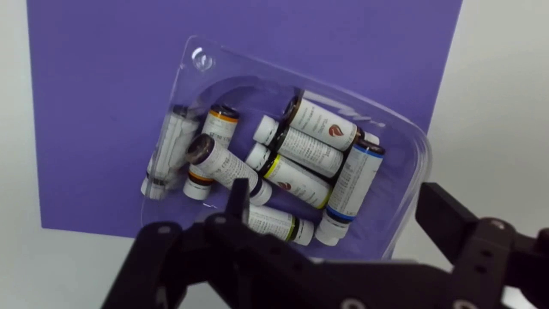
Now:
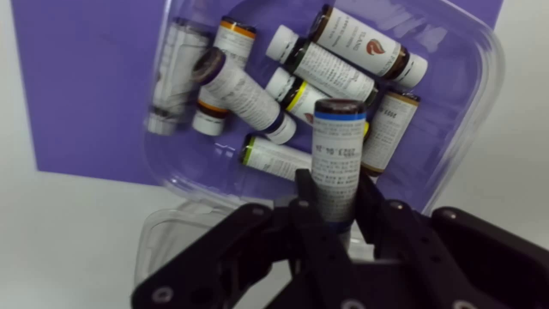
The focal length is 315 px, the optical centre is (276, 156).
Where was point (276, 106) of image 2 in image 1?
[255, 176]
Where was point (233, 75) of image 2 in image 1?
[220, 155]
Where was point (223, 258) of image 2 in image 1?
on the gripper
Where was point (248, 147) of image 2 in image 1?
hidden
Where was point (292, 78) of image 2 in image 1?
[268, 152]
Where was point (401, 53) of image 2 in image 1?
[357, 133]
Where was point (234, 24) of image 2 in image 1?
[219, 113]
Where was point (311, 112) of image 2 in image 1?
[285, 181]
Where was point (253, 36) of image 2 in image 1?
[236, 121]
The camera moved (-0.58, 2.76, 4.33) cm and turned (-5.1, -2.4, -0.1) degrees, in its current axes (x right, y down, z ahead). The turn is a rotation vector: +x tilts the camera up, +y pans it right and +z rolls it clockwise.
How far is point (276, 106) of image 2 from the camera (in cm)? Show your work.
Same point in image 1: (255, 176)
Lens distortion: small
With the camera's turn undone = (255, 176) rotated by (5.1, 2.4, 0.1) degrees = (268, 148)
Parallax in y = 148 - 106 = 42 px
Pixels from centre = 148 - 156 = -8 px
Depth = (focal length * move down - pixels from centre * move ahead) / parallax = (315 * 2.76 - (-8) * 4.33) / 42 = (869.4 - (-34.64)) / 42 = 904.04 / 42 = 21.5 cm
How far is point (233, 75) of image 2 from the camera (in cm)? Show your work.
Same point in image 1: (220, 155)
Lens distortion: small
With the camera's turn undone = (220, 155) rotated by (5.1, 2.4, 0.1) degrees = (233, 127)
Parallax in y = 127 - 75 = 52 px
Pixels from centre = 127 - 156 = -29 px
Depth = (focal length * move down - pixels from centre * move ahead) / parallax = (315 * 2.76 - (-29) * 4.33) / 52 = (869.4 - (-125.57)) / 52 = 994.97 / 52 = 19.1 cm
